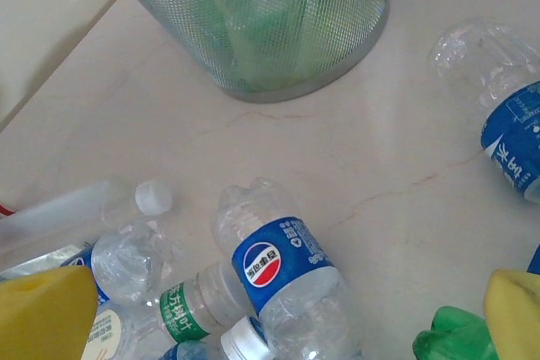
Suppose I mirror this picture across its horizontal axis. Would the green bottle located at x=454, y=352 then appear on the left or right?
Right.
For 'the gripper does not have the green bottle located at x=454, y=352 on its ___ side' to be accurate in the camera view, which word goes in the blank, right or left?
Left.
